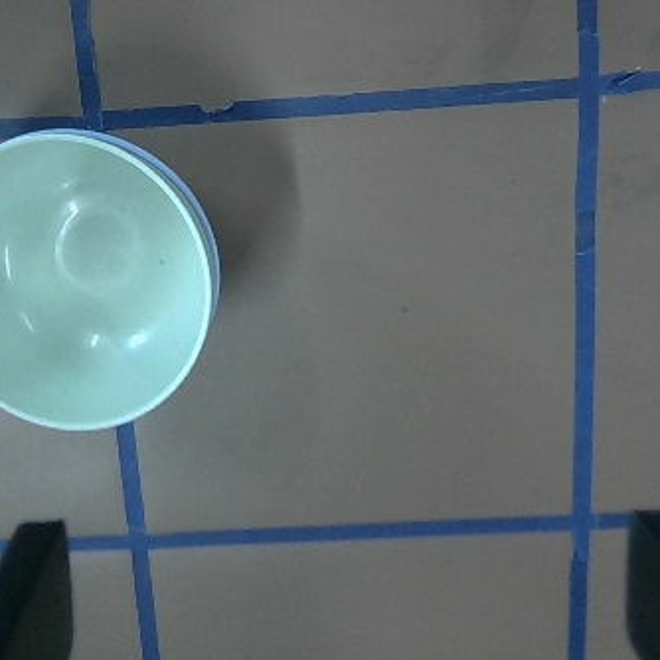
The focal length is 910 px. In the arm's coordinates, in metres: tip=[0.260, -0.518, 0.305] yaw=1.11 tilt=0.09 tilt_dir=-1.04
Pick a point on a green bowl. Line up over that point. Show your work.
Green bowl: at (70, 253)
Going straight down, the gripper lands at: (330, 217)
Error right in the picture ≈ -0.131 m
Error up in the picture ≈ -0.015 m
Picture right, in the arm's axes = (cos(yaw), sin(yaw)) = (cos(1.11), sin(1.11)) = (0.445, 0.896)
Picture up, in the arm's axes = (-sin(yaw), cos(yaw)) = (-0.896, 0.445)
Move = error right × picture right + error up × picture up = -0.131 × (0.445, 0.896) + (-0.015) × (-0.896, 0.445) = (-0.045, -0.124) m
Goal = tip + move = (0.260, -0.518) + (-0.045, -0.124) = (0.215, -0.642) m
Distance to move = √((-0.045)² + (-0.124)²) = 0.132 m
Lined up before the move (within 0.02 m)? 0.132 ≥ 0.02, so no
